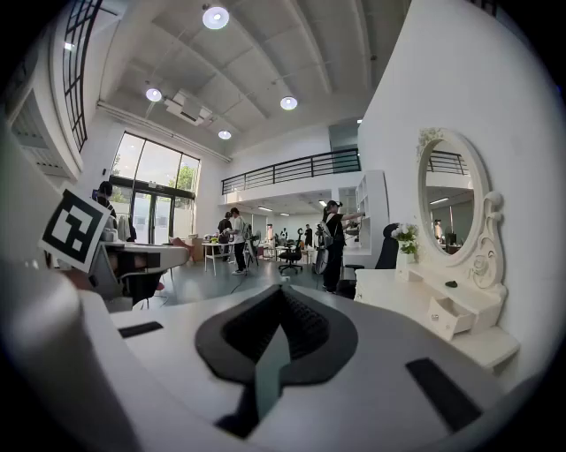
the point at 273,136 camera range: 463.2 cm.
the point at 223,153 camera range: 554.9 cm.
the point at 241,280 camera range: 266.5 cm.
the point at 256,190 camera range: 501.2 cm.
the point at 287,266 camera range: 338.1 cm.
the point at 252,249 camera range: 325.5 cm.
